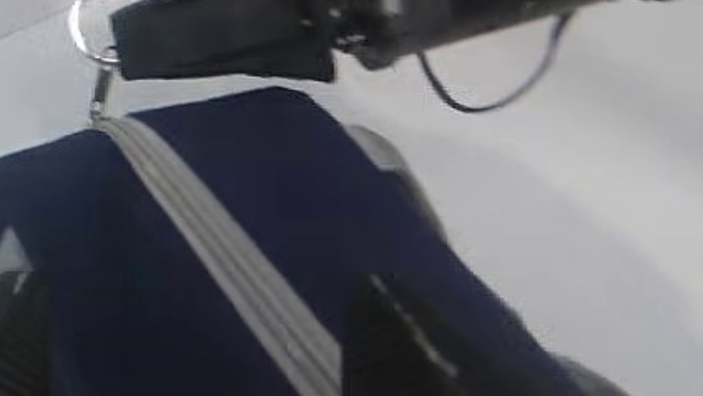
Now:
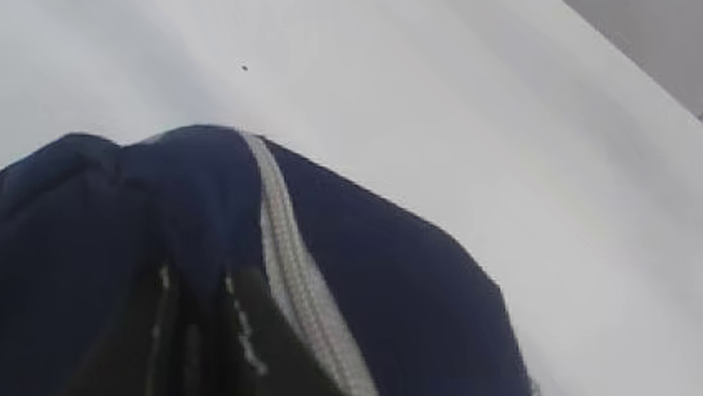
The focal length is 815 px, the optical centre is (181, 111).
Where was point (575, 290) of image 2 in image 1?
out of view
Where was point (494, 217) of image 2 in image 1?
[652, 163]
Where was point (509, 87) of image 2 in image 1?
[660, 37]
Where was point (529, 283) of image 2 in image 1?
[697, 222]
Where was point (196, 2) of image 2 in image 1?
hidden
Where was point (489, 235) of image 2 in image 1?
[648, 182]
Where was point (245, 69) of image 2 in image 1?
hidden
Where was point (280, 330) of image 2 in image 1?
on the gripper
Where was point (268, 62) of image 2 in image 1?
hidden
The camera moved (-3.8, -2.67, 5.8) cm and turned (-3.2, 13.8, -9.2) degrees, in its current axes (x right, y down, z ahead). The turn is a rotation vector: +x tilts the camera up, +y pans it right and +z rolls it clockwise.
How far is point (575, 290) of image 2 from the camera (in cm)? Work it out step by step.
Same point in image 1: out of view, so can't triangulate
Depth ≈ 49.0 cm
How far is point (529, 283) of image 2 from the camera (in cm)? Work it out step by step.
Same point in image 1: (697, 222)
Lens distortion: small
Corrected for the turn = (697, 222) rotated by (3.2, -13.8, 9.2) degrees = (435, 224)
Disparity in x = 435 - 529 = -94 px
Pixels from centre = 435 - 181 = 254 px
Depth = (focal length * move right - pixels from centre * move ahead) / disparity = (815 * (-3.8) - 254 * 5.8) / (-94) = (-3097 - 1473.2) / (-94) = -4570.2 / (-94) = 48.6 cm
